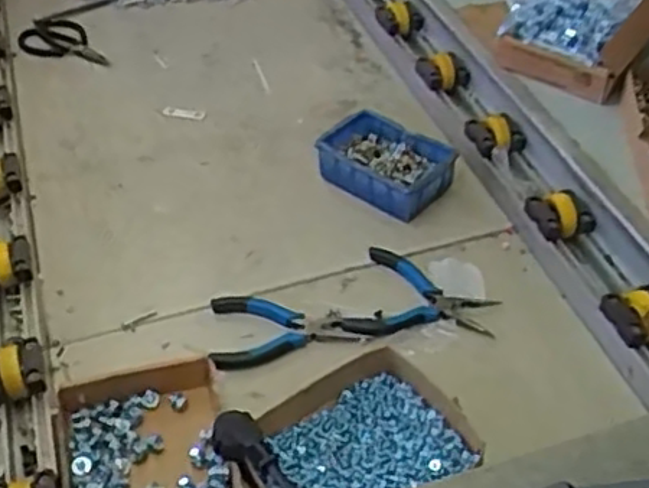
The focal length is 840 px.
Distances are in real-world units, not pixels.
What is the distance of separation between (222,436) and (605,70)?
60.0cm

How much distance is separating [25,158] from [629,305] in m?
0.689

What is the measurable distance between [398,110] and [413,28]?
0.563ft

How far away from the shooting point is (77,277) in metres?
0.888

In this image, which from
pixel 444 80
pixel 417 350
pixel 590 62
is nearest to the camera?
pixel 417 350

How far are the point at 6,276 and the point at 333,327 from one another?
32.8 cm

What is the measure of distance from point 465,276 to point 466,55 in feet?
1.179

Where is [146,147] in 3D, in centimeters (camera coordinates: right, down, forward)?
(-22.1, -11.9, 104.7)

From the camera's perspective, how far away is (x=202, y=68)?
3.879ft

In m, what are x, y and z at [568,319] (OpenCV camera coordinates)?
(0.237, 0.074, 0.824)

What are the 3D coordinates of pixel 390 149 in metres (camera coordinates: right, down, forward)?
(0.076, -0.110, 0.987)

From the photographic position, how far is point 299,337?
2.674 feet

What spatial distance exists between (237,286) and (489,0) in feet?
1.925

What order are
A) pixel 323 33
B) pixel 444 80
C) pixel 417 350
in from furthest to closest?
pixel 323 33
pixel 444 80
pixel 417 350

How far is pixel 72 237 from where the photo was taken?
0.952 meters

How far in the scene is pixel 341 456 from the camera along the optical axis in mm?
721

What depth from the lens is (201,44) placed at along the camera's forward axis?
1.206m

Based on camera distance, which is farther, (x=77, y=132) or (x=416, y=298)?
(x=77, y=132)

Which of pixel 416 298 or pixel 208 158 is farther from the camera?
pixel 208 158

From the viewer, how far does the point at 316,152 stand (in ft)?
3.257

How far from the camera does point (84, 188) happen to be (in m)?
0.980

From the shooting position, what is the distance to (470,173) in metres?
0.986

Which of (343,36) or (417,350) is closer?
(417,350)
